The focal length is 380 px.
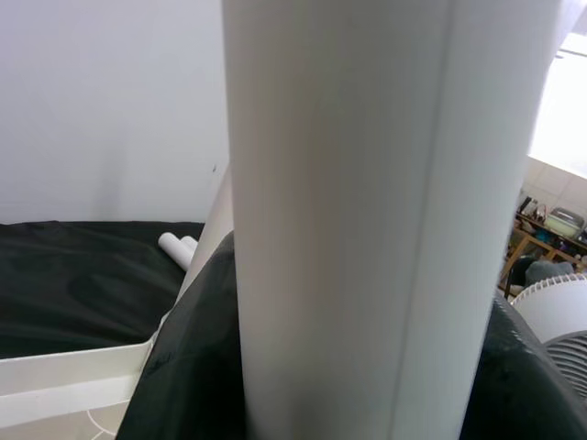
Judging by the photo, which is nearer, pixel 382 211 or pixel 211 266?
pixel 382 211

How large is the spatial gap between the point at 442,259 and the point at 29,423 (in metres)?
0.28

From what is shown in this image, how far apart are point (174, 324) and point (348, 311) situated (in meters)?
0.03

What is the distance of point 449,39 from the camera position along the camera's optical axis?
0.136 ft

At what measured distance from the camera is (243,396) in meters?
0.06

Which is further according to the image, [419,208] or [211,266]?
[211,266]

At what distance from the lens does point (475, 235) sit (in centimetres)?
5.3

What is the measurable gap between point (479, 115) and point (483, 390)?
45 mm

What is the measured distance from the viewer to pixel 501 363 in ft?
0.20

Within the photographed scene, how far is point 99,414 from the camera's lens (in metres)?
0.24

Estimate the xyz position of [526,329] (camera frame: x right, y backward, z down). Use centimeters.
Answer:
(4.1, -6.6, 2.0)

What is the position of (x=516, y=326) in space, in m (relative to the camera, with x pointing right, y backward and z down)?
(0.039, -0.065, 0.020)

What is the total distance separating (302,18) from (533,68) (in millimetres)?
30

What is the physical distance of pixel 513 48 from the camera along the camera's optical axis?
0.142ft

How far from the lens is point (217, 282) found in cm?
6.7

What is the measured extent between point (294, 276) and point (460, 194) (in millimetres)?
26

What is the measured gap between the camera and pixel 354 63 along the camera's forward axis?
43mm

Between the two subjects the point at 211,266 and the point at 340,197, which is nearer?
the point at 340,197

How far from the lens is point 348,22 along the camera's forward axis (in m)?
0.04

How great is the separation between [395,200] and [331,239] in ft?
0.03

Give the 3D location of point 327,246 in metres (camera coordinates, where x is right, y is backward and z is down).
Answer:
(0.004, -0.051, 0.004)
